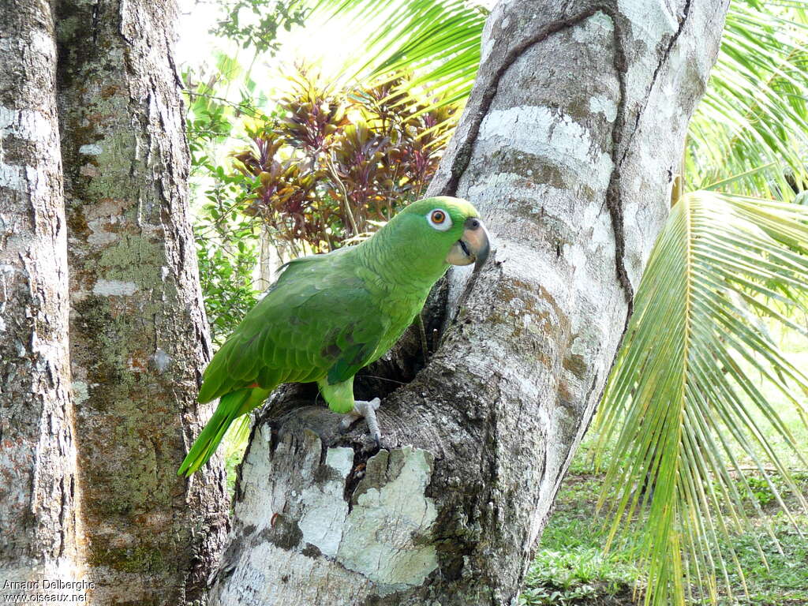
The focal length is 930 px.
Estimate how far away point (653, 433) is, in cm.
97.6
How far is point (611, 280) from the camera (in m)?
0.827
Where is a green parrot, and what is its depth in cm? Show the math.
Location: (338, 315)
Opposite edges: (177, 473), (473, 208)
Apparent span = √((473 − 177)² + (473 − 208)²) = 397 px
Physical span ≈ 35.5 cm
Depth = focal length × physical span ÷ apparent span = 930 × 35.5 ÷ 397 = 83.2 cm
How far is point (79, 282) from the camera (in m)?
0.823
